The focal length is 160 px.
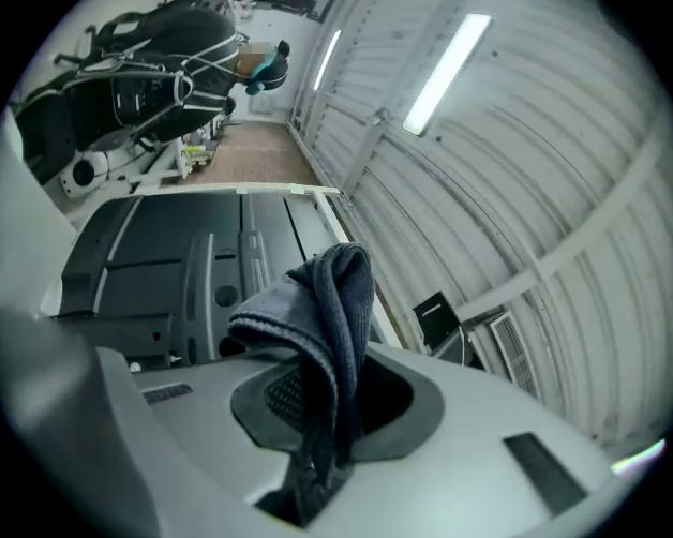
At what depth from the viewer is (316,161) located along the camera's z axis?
8.165 ft

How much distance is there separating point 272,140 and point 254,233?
3.983m

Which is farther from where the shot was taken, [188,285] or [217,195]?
[217,195]

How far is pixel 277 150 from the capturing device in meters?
2.634

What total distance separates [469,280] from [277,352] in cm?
154.2

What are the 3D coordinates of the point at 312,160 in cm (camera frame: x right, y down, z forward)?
(-44.0, -195.5, 257.6)

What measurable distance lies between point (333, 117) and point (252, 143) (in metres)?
1.674

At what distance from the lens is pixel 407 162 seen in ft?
4.768

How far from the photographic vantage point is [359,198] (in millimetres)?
2206

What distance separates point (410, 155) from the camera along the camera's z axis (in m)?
1.387

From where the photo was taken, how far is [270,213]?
0.441m

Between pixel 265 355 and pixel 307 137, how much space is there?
434.6 centimetres

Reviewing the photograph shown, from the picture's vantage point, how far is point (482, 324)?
0.843 meters

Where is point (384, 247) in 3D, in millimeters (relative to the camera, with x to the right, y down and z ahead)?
(580, -266, 1918)

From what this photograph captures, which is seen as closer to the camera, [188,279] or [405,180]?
[188,279]

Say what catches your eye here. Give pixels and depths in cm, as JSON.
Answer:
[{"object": "crumpled dark blue cloth", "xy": [327, 304], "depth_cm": 8.0}]

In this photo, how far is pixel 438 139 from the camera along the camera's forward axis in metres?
1.086

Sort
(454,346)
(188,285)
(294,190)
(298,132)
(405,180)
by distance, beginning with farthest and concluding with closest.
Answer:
(298,132) > (405,180) > (294,190) > (454,346) > (188,285)
